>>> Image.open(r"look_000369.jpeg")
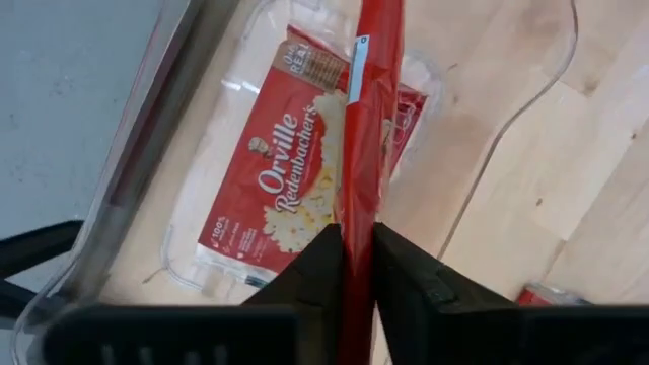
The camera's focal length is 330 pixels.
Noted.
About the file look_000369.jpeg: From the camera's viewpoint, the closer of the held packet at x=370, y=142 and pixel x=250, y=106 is the held packet at x=370, y=142.
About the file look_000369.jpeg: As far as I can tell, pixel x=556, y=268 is 25.7 centimeters from the camera.
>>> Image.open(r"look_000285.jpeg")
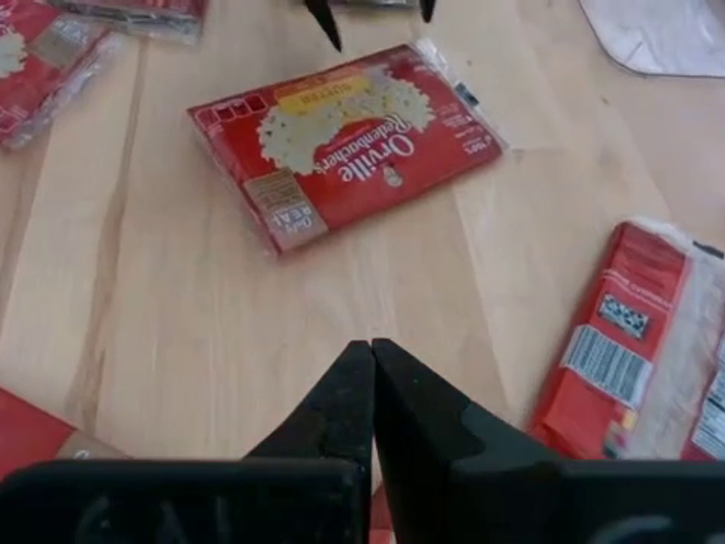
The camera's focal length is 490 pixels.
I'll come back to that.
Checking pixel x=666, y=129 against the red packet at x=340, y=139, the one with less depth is the red packet at x=340, y=139.
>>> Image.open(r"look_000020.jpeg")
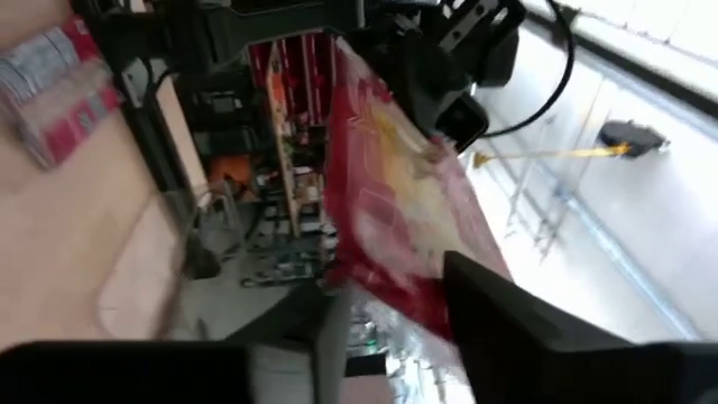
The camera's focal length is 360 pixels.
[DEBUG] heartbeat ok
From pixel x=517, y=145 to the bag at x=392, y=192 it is 417.0 centimeters.
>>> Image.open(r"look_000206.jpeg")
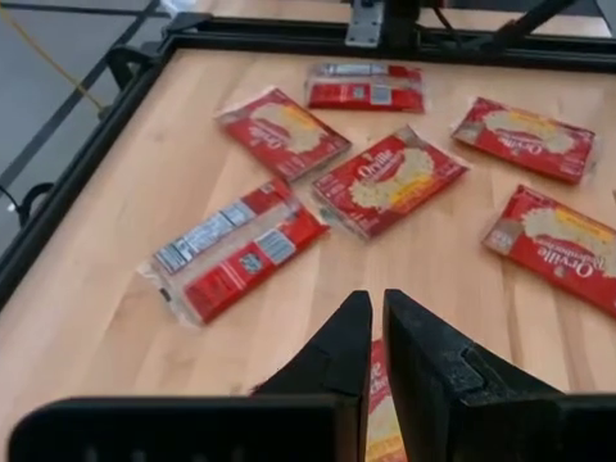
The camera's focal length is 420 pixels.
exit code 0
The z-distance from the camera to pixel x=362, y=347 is 7.0 centimeters.
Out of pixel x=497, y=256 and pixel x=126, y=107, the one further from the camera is pixel x=126, y=107.
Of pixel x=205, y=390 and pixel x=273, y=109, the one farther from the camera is pixel x=273, y=109.
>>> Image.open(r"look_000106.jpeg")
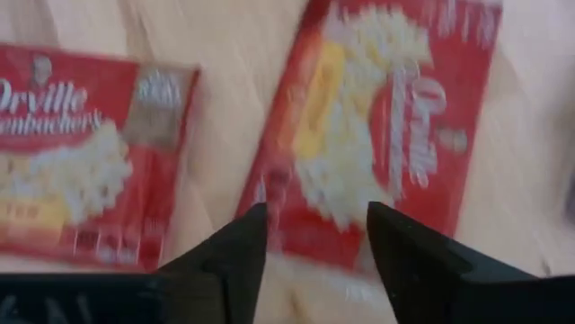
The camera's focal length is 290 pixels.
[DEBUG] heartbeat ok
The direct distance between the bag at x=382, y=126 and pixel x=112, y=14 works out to 16.5 centimeters.
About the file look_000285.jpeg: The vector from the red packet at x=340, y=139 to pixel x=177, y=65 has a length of 12.3 centimeters.
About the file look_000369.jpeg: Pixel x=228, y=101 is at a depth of 23.1 centimeters.
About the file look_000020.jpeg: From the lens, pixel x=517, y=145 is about 388.5 centimeters away.
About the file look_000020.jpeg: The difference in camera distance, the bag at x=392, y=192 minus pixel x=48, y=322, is -22.3 centimeters.
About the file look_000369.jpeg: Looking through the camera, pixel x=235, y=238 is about 24.2 centimeters away.
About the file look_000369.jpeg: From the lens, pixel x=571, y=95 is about 24.0 centimeters away.
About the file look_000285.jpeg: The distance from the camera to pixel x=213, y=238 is 24.8 centimeters.
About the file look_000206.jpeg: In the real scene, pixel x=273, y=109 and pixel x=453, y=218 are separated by 28.2 centimeters, point to point.
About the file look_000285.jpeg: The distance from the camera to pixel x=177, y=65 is 30.2 centimeters.
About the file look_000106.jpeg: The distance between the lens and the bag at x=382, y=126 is 14.5 centimeters.
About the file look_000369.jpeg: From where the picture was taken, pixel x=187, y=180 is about 23.7 centimeters away.
